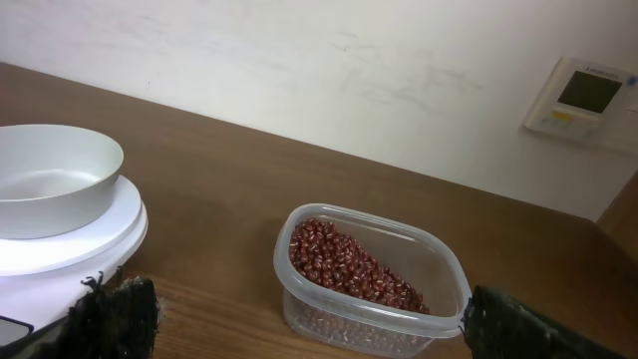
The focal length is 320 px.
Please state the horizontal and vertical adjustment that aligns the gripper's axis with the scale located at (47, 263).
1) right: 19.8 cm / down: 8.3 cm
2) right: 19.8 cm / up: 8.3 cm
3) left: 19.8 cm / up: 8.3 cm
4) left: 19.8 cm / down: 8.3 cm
4) left: 19.8 cm / down: 8.3 cm
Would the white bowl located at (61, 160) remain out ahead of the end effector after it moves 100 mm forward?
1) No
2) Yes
2) Yes
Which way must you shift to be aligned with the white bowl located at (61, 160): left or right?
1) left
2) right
1) left
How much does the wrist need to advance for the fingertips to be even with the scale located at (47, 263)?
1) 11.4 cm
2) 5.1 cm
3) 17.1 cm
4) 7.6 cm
1) 11.4 cm
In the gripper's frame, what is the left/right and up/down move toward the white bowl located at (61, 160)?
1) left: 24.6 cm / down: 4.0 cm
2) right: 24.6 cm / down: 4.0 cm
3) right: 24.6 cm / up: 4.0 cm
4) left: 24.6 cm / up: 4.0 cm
1) left: 24.6 cm / down: 4.0 cm
